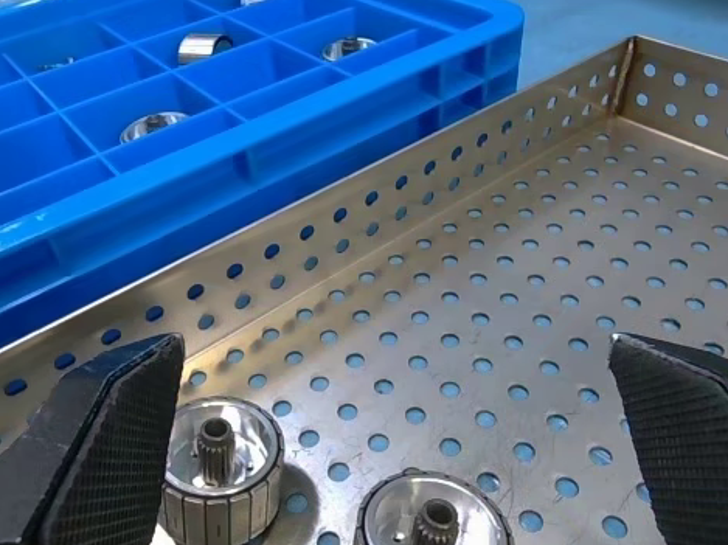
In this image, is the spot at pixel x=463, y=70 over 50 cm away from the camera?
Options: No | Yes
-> No
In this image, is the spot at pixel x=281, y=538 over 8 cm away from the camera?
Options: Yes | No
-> Yes
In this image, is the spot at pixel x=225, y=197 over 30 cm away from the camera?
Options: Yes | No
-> No
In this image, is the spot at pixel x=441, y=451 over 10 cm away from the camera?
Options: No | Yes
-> Yes
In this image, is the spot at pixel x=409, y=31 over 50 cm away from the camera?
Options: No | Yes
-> No
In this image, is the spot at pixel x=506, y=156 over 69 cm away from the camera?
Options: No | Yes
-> No
